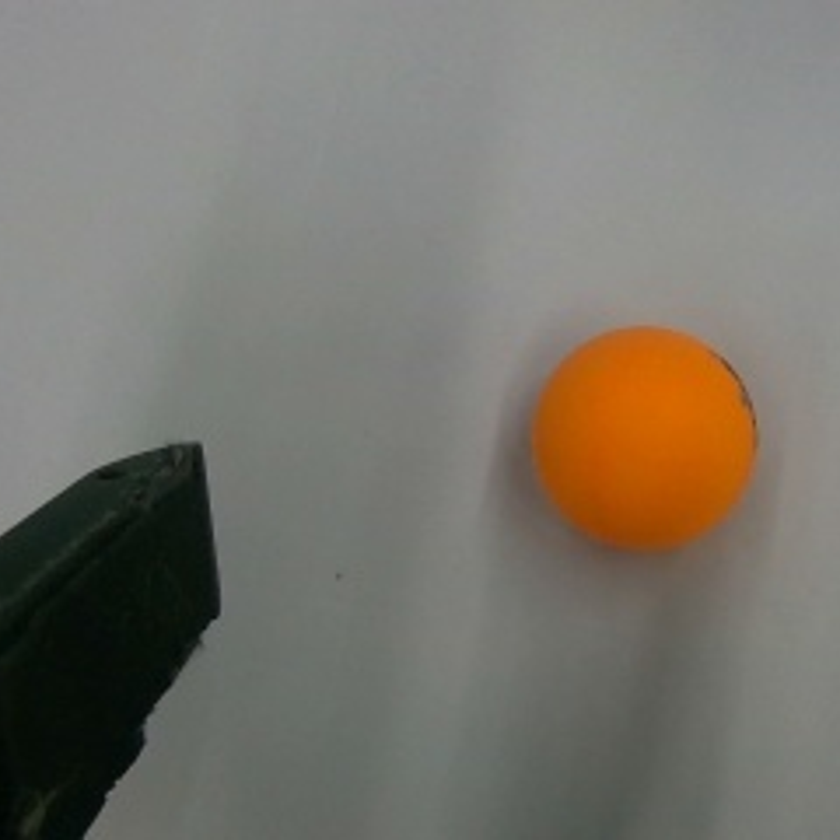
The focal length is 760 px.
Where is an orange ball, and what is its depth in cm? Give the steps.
Location: (645, 418)
Endpoints: (533, 437), (754, 437)
Size in the image = 754 − 533 = 221 px
Real size ≈ 3.8 cm
Depth = focal length × real size / size in the image = 760 × 3.8 / 221 = 13.1 cm
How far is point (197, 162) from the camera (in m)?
0.192
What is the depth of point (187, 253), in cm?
18.7
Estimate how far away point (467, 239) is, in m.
0.178
